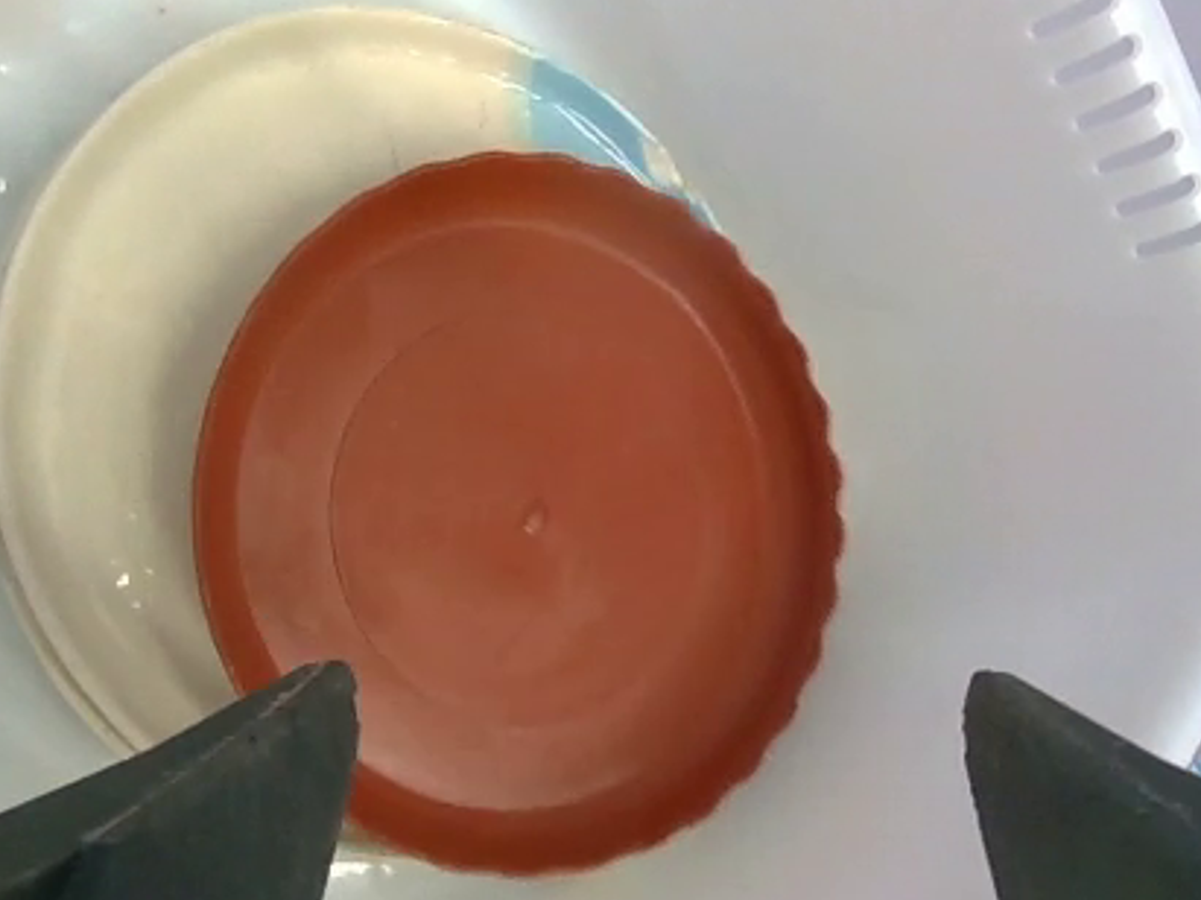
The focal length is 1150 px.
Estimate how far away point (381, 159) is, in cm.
27.8
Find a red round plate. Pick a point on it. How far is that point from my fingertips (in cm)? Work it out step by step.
Where the fingertips would meet: at (656, 699), depth ≈ 14.9 cm
Red round plate: at (518, 474), depth ≈ 27.8 cm
Ahead = object depth - fingertip depth = 27.8 - 14.9 = 12.9 cm
Right of the fingertips ≈ -3.4 cm
Down from the fingertips ≈ -3.9 cm
Total distance = sqrt(ahead^2 + right^2 + down^2) = sqrt(12.9^2 + (-3.4)^2 + (-3.9)^2) = 13.9 cm
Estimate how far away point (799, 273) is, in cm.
33.6
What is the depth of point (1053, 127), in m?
0.268
